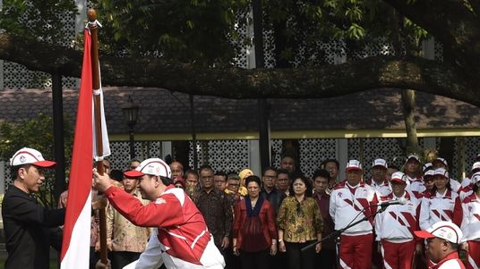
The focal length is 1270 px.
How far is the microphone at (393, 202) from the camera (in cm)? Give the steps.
Opposite edges: (378, 205), (407, 200)
Physical size across the line of sight ~ 23.4 cm
Size in pixels = sqrt((407 - 378)**2 + (205 - 200)**2) = 29 px
Distance from the camera = focal length * physical size / size in pixels = 1270 * 23.4 / 29 = 1024.8 cm
